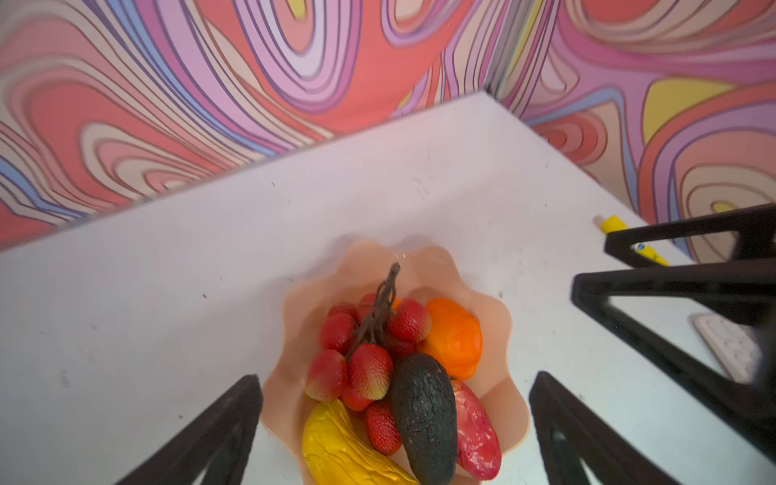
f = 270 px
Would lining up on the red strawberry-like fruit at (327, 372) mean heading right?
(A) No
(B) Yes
(A)
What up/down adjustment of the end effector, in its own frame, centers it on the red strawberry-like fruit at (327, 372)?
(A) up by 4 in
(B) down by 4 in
(B)
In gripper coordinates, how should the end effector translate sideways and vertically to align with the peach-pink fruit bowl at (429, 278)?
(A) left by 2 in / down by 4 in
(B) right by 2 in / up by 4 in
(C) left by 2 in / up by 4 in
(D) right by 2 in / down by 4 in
(D)
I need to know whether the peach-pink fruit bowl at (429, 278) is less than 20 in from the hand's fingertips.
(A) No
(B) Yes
(B)
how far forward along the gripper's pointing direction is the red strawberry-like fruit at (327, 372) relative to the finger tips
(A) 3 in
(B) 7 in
(A)
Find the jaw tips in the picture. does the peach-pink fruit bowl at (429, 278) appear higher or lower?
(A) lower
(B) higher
(B)
